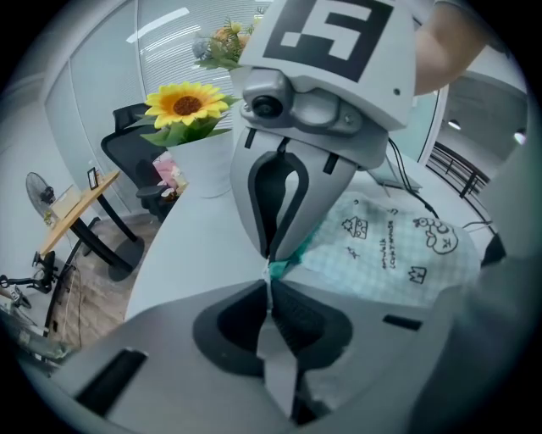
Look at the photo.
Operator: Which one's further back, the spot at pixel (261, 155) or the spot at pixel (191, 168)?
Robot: spot at pixel (191, 168)
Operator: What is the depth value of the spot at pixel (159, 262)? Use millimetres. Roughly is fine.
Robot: 121
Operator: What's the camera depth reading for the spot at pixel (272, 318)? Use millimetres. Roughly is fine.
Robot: 82
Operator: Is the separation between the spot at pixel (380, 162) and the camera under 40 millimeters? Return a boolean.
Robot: false
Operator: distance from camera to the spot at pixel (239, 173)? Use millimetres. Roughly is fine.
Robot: 117
